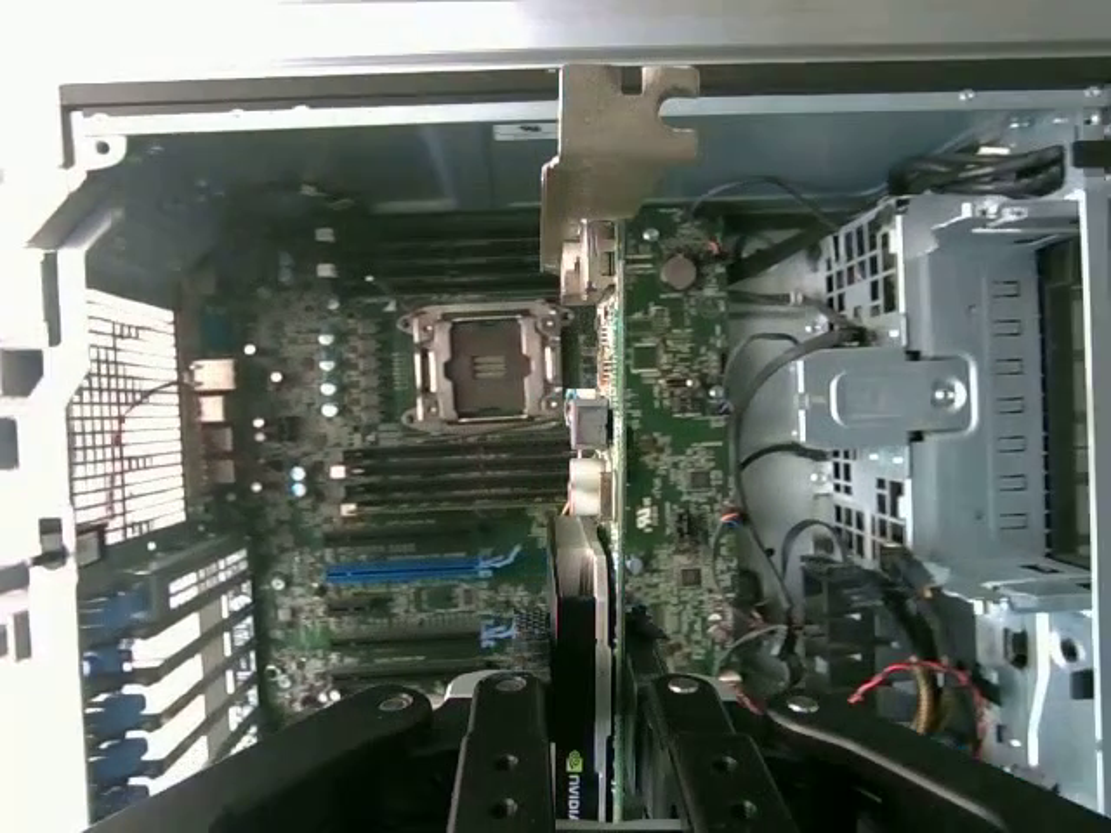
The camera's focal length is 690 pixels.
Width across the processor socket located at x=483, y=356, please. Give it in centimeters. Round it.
8 cm
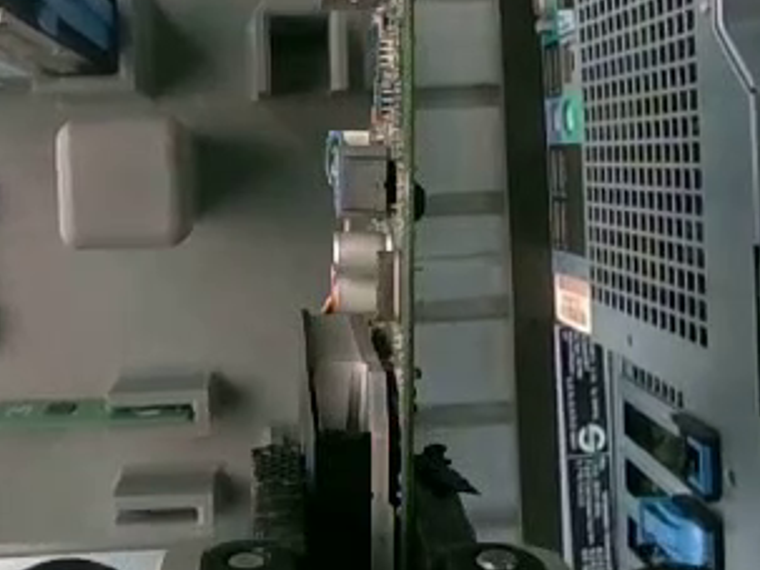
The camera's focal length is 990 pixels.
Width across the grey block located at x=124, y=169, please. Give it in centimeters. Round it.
3 cm
